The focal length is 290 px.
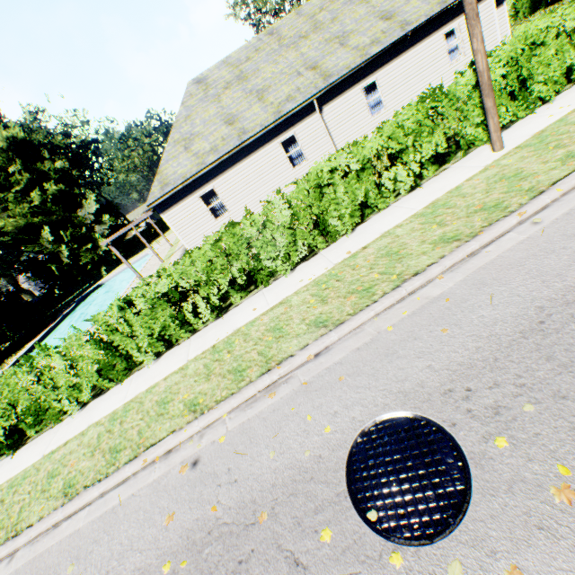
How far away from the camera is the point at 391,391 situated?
11.3 ft

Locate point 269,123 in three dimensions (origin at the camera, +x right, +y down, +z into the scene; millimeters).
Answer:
(-911, -8109, 14219)

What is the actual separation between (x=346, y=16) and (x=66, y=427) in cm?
2197

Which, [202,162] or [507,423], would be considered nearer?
[507,423]

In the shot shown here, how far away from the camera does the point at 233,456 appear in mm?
3912

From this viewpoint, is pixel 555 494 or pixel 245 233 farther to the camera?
pixel 245 233

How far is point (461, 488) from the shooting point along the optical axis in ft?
7.90

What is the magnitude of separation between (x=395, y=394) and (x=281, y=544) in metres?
1.90

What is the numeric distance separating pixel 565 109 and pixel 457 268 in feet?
18.6

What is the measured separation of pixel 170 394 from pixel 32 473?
12.0 feet

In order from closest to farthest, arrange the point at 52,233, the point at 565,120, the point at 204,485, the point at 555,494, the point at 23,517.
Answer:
the point at 555,494 → the point at 204,485 → the point at 23,517 → the point at 565,120 → the point at 52,233

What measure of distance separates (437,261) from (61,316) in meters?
32.5

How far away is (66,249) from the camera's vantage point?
34000 millimetres

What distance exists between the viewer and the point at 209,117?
15539 millimetres

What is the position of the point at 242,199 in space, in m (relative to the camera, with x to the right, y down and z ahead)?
(-2.43, -4.75, 15.43)

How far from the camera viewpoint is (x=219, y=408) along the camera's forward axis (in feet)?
15.3

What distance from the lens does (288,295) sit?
6512 millimetres

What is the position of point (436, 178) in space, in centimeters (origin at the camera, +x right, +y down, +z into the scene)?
(378, -278, 731)

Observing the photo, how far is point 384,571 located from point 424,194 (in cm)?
695

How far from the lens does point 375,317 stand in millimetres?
4617

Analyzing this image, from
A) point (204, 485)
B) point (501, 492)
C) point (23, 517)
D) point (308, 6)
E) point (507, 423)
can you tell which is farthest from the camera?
point (308, 6)

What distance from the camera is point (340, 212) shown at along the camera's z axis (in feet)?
23.5

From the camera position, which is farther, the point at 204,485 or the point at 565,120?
the point at 565,120
